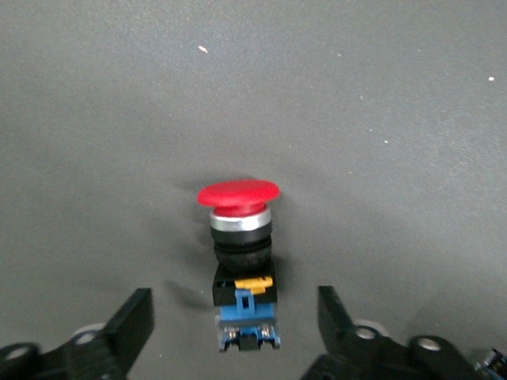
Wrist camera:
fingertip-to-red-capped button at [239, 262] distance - 4.1 centimeters.
